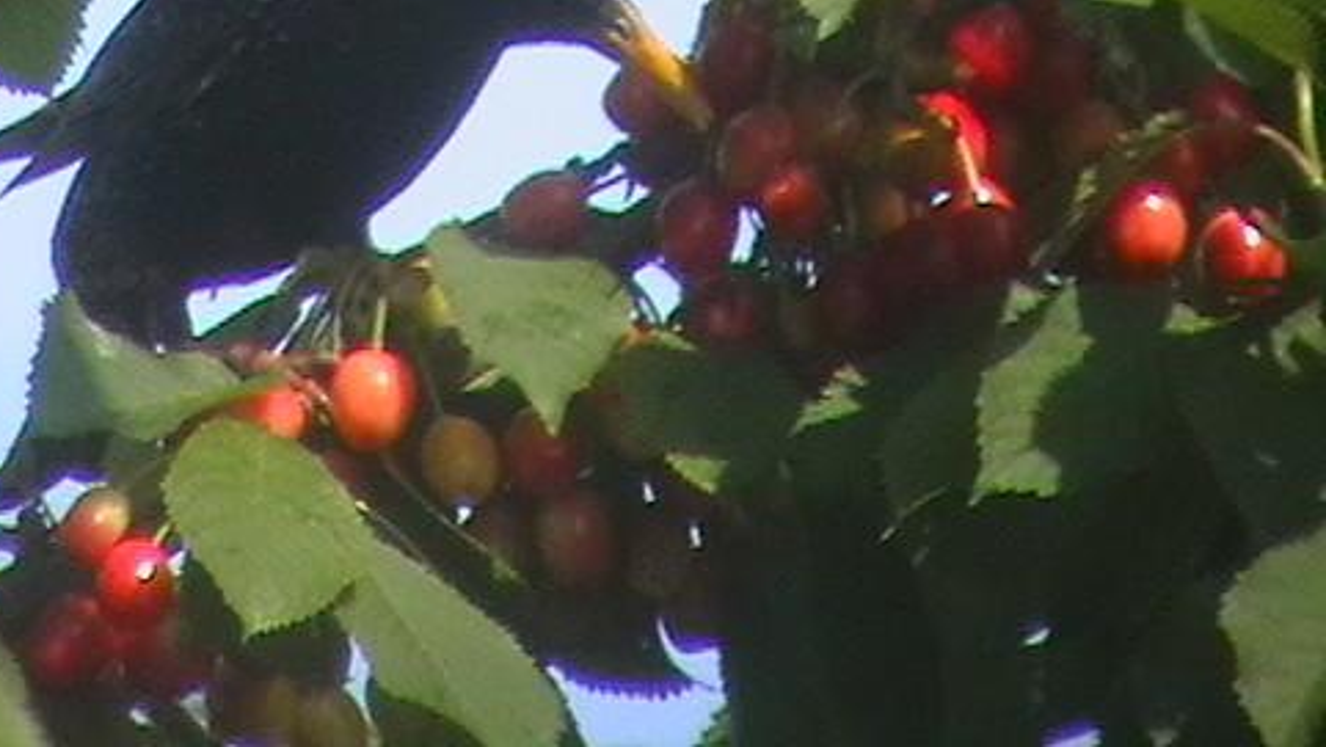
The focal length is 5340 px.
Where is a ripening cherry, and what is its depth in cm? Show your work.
Pixel: (373, 398)
Endpoints: (365, 450), (379, 348)
Size in pixels = sqrt((379 - 365)^2 + (450 - 348)^2) = 103 px
Physical size: about 1.8 cm
Distance = focal length * physical size / size in pixels = 5340 * 1.8 / 103 = 93.3 cm
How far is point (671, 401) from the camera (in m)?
0.936
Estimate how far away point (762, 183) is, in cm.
95.1
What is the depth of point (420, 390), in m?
0.969
